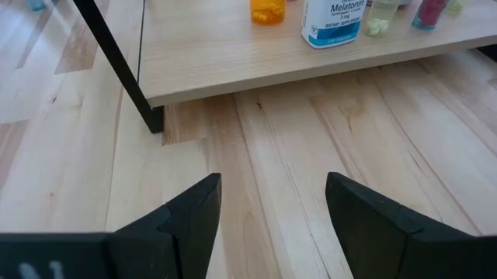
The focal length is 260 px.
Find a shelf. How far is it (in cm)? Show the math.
Location: (311, 53)
Endpoints: (142, 53), (446, 53)
Span in the image = 446 − 142 = 304 px
Actual span ≈ 30.7 cm
Distance = focal length × actual span / span in the image = 260 × 30.7 / 304 = 26.3 cm
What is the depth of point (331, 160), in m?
0.23
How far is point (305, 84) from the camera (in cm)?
28.7
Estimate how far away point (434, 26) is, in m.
0.26
